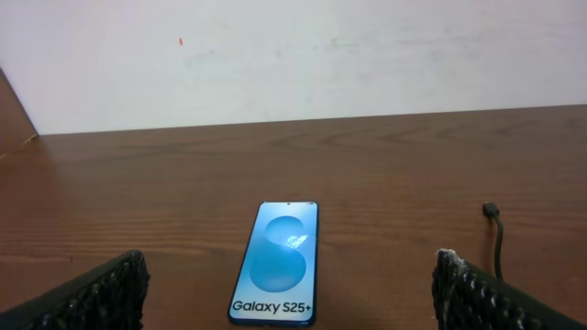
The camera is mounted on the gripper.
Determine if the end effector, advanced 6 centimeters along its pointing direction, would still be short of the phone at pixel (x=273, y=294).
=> yes
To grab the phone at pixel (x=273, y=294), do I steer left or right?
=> left
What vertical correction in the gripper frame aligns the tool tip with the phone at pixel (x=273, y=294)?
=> down: 15.1 centimeters
